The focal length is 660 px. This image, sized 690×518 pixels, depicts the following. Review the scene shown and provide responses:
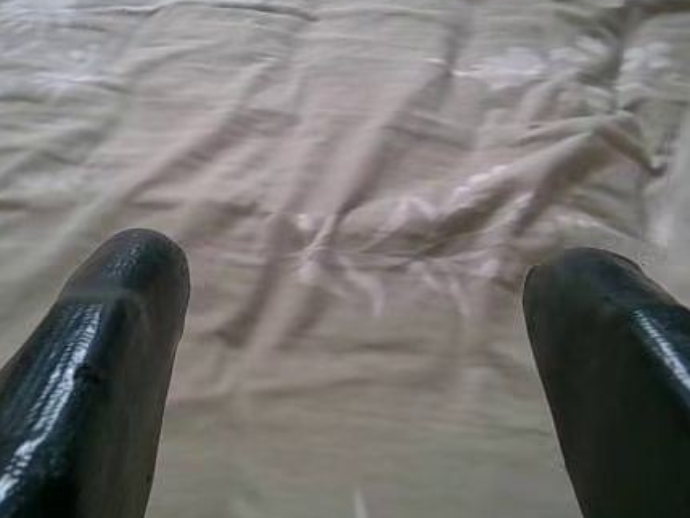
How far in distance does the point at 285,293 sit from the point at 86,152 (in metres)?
0.200

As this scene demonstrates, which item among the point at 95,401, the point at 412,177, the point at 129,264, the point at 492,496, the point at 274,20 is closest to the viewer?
the point at 95,401

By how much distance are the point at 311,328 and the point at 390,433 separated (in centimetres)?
8.3

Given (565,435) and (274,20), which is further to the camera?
(274,20)

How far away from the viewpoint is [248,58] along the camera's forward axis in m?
0.555

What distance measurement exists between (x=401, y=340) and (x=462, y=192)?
5.07 inches

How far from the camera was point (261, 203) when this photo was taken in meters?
0.467

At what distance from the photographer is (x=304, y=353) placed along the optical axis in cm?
41.0

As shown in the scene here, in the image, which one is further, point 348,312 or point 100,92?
point 100,92

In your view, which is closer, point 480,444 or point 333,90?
point 480,444

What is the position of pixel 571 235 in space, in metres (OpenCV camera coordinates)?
(0.161, -0.017, 0.466)

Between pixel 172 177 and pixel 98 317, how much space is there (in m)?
0.424

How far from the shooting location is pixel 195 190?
47.1cm

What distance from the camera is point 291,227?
45.7 cm

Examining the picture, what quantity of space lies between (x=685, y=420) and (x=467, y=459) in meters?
0.331

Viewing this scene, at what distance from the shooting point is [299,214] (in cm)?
46.3

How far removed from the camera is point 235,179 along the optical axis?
47.9cm

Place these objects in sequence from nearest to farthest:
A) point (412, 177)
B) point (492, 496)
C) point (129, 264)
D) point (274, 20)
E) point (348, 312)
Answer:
point (129, 264), point (492, 496), point (348, 312), point (412, 177), point (274, 20)

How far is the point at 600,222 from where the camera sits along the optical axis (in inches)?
18.86

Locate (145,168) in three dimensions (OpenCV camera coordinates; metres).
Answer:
(-0.152, -0.069, 0.480)

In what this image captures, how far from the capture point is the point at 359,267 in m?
0.443

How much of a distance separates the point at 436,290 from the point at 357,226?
0.072m

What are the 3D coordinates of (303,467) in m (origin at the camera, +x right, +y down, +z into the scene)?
(-0.025, 0.119, 0.372)
